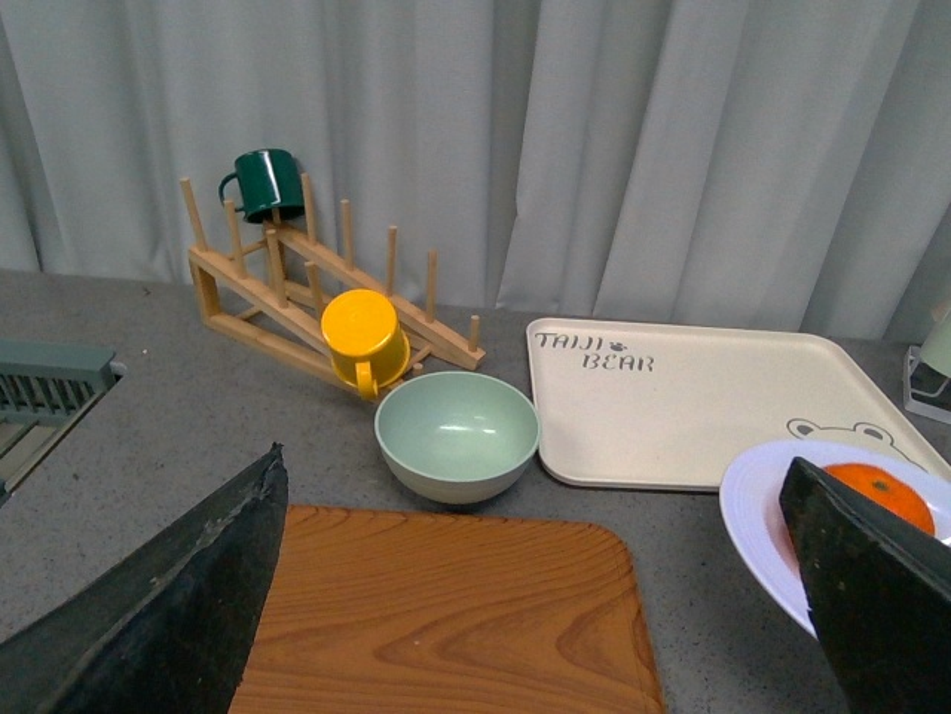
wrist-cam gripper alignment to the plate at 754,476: 7.5 inches right, then 8.4 inches down
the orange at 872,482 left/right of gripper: right
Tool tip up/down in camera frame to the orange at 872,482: down
